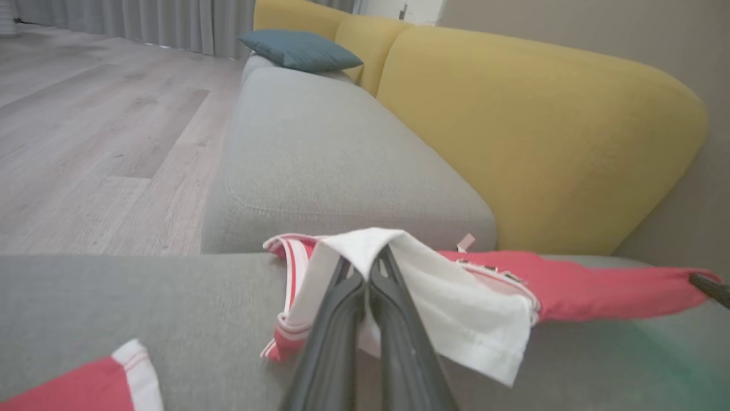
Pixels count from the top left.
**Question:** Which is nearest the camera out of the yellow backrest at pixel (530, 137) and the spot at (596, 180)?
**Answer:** The spot at (596, 180) is nearer.

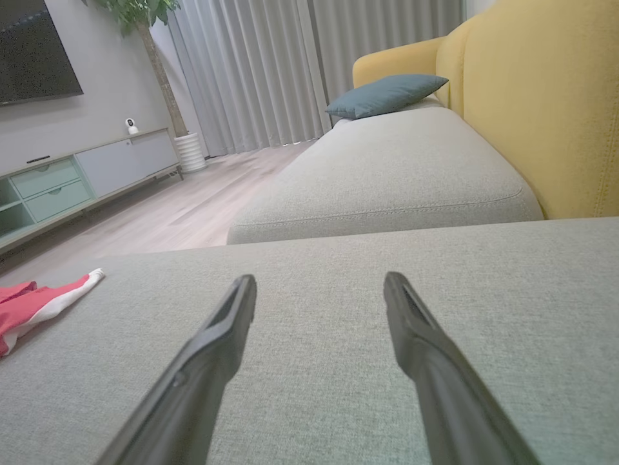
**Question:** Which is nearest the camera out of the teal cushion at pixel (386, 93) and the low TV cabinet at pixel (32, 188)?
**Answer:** The teal cushion is nearer.

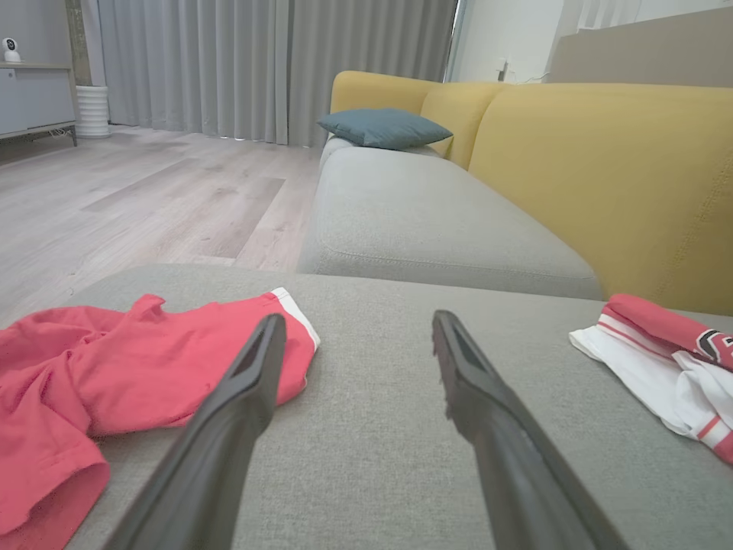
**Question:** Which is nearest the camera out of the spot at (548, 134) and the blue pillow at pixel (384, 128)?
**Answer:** The spot at (548, 134) is nearer.

